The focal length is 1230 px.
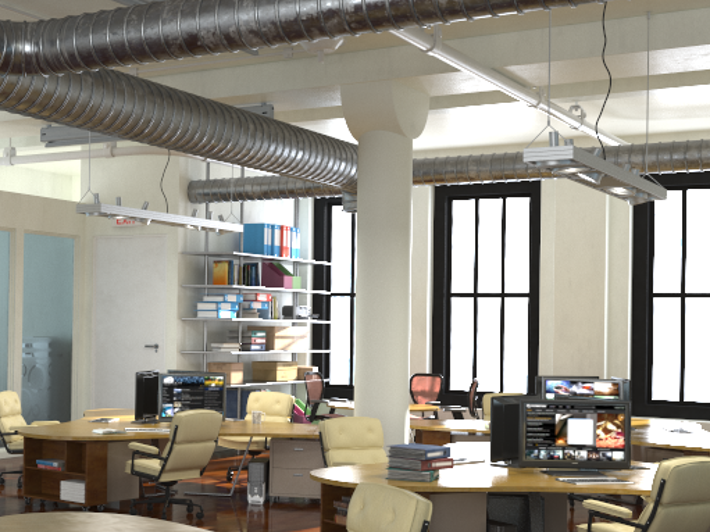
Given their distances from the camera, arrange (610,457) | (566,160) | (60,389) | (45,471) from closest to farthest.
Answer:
(566,160) → (610,457) → (45,471) → (60,389)

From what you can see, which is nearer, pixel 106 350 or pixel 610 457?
pixel 610 457

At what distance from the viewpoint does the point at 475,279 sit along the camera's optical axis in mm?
19268

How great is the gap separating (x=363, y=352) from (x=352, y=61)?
110 inches

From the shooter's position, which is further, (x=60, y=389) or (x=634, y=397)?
(x=634, y=397)

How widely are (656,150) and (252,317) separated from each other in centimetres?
595

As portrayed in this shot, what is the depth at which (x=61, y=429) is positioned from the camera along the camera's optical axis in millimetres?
11784

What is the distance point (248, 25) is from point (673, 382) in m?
19.5

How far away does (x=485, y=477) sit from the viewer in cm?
941

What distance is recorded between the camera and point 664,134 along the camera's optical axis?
18.1 m

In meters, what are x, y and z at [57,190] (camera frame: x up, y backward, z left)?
(1.36, -21.39, 5.15)

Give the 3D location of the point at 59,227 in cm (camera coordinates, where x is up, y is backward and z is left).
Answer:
(56, -1666, 399)

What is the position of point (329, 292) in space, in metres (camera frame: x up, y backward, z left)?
(-0.41, -19.51, 0.40)

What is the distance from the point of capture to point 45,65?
7.52 m

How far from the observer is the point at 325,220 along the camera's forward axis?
20.1 metres

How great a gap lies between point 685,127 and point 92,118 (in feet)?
33.4

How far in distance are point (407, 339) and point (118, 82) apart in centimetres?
432

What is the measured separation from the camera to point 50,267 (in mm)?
16596

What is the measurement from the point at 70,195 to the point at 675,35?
13.0 m

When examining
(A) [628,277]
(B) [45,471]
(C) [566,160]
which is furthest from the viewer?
(A) [628,277]

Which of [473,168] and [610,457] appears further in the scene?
[473,168]

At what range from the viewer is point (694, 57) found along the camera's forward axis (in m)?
11.6

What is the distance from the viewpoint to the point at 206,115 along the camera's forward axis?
423 inches
